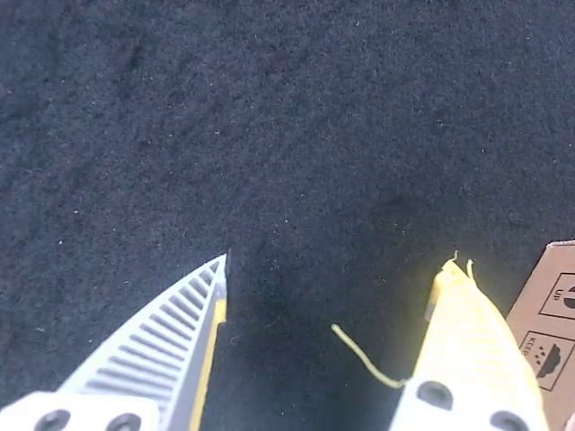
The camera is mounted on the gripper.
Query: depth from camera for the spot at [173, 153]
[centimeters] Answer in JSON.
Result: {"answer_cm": 15.9}
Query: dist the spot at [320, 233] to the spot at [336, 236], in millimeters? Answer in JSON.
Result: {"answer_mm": 7}
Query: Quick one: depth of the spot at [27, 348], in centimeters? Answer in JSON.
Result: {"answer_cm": 14.1}
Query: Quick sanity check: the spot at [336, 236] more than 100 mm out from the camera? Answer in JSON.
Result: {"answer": true}
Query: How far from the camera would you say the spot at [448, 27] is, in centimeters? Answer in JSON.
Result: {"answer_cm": 19.6}
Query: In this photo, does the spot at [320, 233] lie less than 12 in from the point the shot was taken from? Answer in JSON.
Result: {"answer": true}
